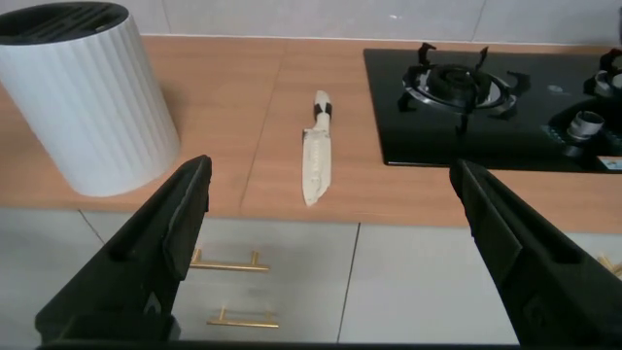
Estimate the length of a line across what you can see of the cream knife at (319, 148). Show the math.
True size ≈ 4.2 cm
Endpoints: (303, 148), (330, 148)
Apparent size = 330 - 303 = 27 px
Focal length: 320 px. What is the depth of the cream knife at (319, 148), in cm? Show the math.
Depth = focal length × true size / apparent size = 320 × 4.2 / 27 = 49.8 cm
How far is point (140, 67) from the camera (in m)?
0.376
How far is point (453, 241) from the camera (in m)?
0.485
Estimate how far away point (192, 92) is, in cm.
62.3
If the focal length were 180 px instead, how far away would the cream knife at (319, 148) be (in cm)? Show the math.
Depth = focal length × true size / apparent size = 180 × 4.2 / 27 = 28.0 cm
